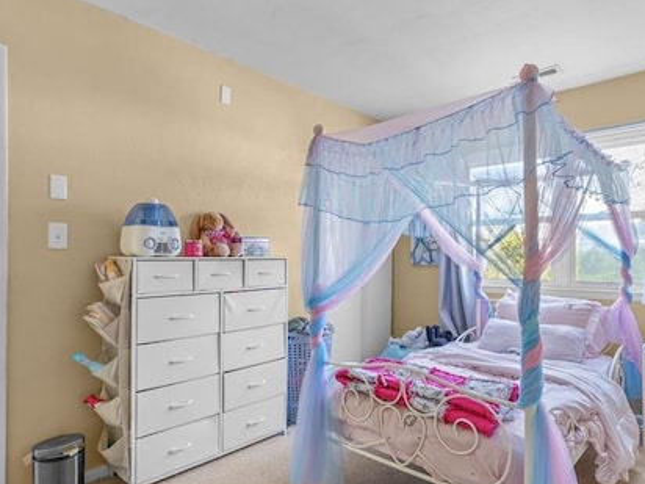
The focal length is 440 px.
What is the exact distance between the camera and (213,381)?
283 centimetres

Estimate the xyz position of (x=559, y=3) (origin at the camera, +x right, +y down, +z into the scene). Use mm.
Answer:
(1372, -1369, 2556)

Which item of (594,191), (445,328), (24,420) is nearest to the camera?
(24,420)

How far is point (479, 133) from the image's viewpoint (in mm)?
2021

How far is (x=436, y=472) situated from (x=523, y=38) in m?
2.73

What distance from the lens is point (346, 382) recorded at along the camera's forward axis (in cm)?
242

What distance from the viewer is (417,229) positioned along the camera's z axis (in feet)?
10.6

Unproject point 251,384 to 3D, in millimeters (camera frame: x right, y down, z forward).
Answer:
(-493, 998, 3048)

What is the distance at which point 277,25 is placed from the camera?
2905 millimetres

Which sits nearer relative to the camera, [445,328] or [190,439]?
[190,439]

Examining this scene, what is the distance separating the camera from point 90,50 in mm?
2729

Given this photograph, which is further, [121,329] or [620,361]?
[620,361]

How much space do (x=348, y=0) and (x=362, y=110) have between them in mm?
2038

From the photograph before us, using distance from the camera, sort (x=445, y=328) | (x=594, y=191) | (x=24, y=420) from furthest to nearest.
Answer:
(x=445, y=328) > (x=594, y=191) > (x=24, y=420)

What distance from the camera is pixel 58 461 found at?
2.29 meters

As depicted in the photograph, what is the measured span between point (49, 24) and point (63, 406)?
2.16 meters

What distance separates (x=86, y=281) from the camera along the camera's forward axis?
2662 millimetres

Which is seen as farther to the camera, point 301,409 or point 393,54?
point 393,54

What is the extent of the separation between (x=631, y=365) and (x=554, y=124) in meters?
2.27

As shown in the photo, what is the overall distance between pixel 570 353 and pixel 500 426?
1.47 meters

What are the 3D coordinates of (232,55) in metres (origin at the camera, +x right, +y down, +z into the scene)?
(-0.67, -1.38, 3.38)

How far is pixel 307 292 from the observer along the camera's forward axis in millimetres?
2586

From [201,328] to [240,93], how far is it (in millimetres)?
1870
